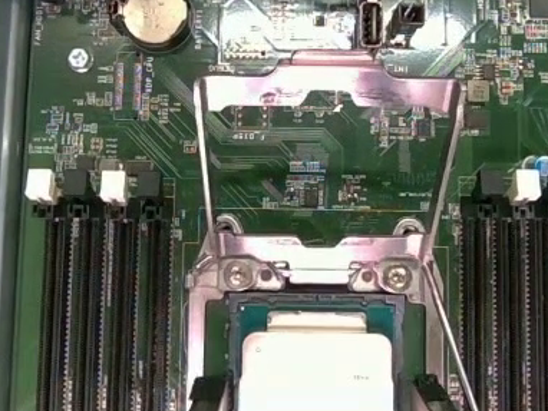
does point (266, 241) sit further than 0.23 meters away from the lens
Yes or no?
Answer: No
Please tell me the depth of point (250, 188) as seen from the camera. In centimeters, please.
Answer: Its depth is about 17.4 centimeters.
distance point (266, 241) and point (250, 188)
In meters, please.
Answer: approx 0.017 meters
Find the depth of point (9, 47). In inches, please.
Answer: I'd say 6.6 inches.
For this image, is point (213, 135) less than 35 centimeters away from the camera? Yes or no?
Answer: Yes
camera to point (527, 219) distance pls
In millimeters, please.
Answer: Close to 166 millimeters.
